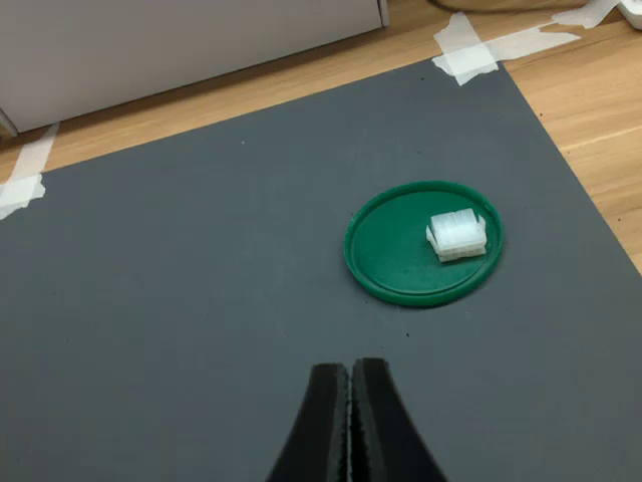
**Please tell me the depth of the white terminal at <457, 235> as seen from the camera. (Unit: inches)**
12.5 in

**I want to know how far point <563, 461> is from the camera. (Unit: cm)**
24.3 cm

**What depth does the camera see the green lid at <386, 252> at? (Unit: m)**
0.335 m

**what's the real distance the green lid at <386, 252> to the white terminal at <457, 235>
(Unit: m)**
0.040 m

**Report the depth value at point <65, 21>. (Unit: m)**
0.473 m

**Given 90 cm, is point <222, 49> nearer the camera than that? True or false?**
True

